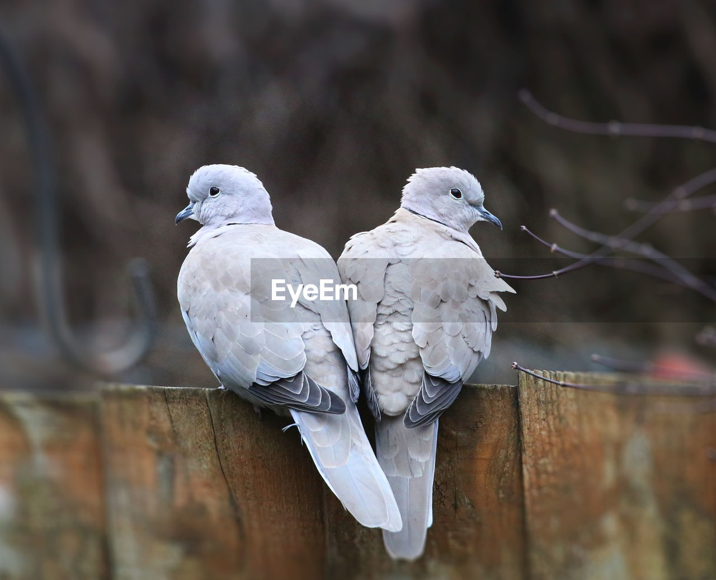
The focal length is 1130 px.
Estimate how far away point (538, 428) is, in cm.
83.4
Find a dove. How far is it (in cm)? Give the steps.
Position in the image: (421, 327)
Edge pixels: (398, 557), (435, 167)
Size in the image = √((435 − 398)² + (557 − 167)²) = 392 px
True size ≈ 29.0 cm
Depth = focal length × true size ÷ size in the image = 1130 × 29.0 ÷ 392 = 83.6 cm
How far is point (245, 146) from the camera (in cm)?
102.9
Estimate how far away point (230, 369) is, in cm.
81.5
